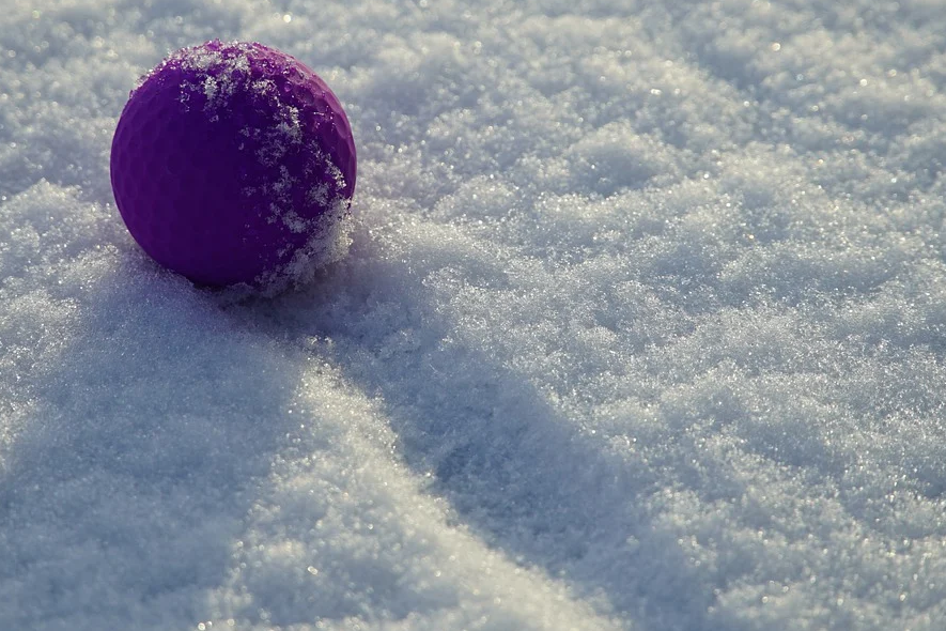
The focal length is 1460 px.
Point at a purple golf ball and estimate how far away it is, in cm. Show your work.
Location: (234, 166)
Endpoints: (160, 64), (311, 272)
Size in the image = sqrt((311 - 160)^2 + (272 - 64)^2) = 257 px
True size: about 4.3 cm
Depth = focal length * true size / size in the image = 1460 * 4.3 / 257 = 24.4 cm
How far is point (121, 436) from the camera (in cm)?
22.8
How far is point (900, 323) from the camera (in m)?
0.246
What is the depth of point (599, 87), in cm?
28.7
